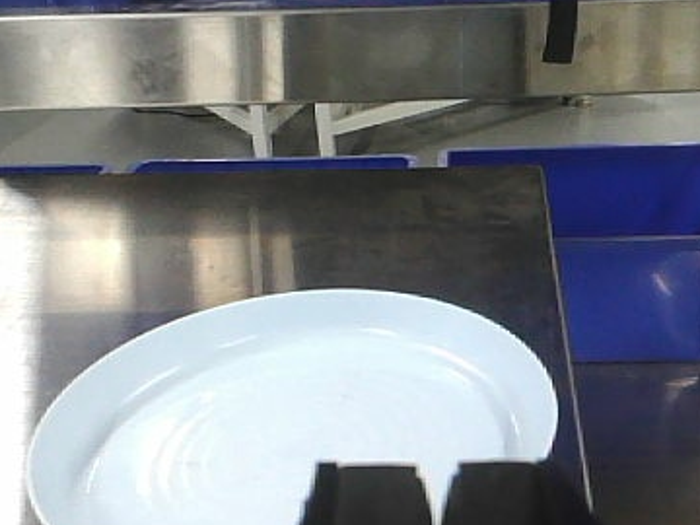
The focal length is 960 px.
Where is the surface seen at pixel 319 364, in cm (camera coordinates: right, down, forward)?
(-1.3, 4.3, 41.0)

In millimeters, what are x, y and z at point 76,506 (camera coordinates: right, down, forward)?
(-91, 82, 333)

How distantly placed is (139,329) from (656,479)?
2.132 ft

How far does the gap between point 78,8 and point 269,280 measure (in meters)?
0.27

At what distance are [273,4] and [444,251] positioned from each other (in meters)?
0.21

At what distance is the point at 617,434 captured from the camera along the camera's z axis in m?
1.01

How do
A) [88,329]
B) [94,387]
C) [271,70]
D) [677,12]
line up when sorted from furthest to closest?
[271,70], [677,12], [88,329], [94,387]

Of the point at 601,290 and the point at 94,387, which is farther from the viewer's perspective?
the point at 601,290

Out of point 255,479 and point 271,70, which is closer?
point 255,479

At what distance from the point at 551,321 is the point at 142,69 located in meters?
0.33

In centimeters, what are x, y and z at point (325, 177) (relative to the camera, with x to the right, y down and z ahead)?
(-1.6, -5.4, 62.2)

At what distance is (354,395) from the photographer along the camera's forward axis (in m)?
0.39

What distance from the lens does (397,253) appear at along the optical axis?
0.52 meters

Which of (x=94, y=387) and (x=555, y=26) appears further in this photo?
(x=555, y=26)

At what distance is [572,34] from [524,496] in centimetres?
51.7

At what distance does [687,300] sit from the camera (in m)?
1.06

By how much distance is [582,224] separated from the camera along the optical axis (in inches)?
47.97

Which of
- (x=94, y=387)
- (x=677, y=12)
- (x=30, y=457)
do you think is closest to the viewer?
(x=30, y=457)

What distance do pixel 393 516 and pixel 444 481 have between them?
0.24 meters

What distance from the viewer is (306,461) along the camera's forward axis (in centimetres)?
35.2

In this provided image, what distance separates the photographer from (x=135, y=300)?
19.35 inches

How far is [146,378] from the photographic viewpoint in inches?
15.81

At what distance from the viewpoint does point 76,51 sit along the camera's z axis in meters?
0.63
